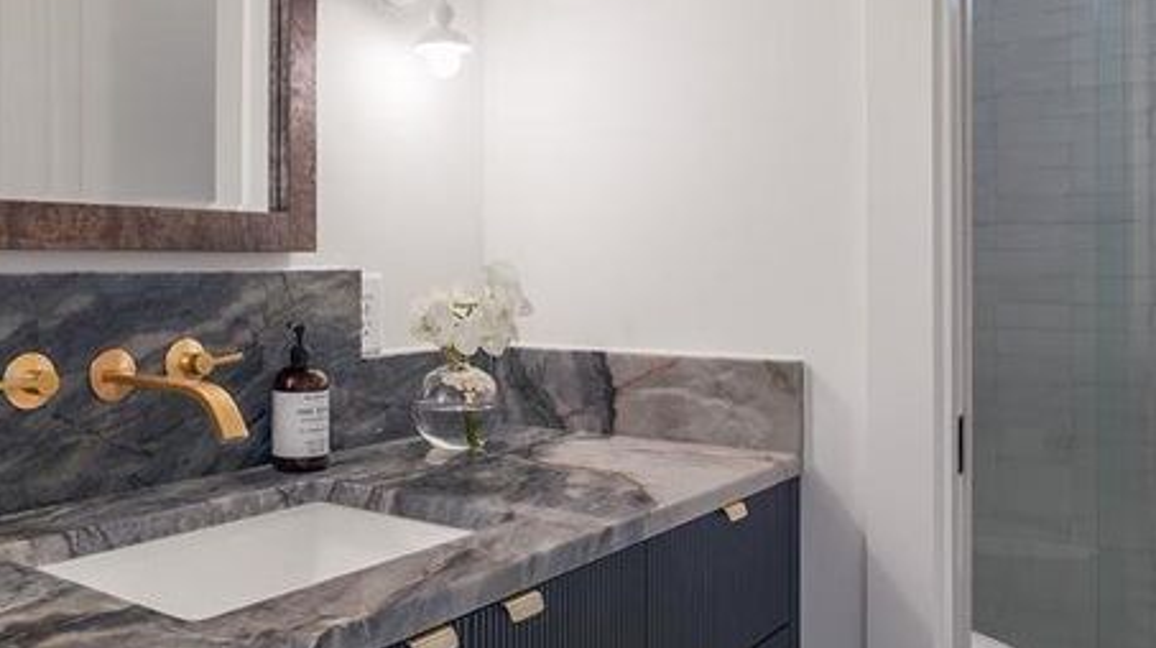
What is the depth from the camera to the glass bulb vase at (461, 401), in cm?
164.5
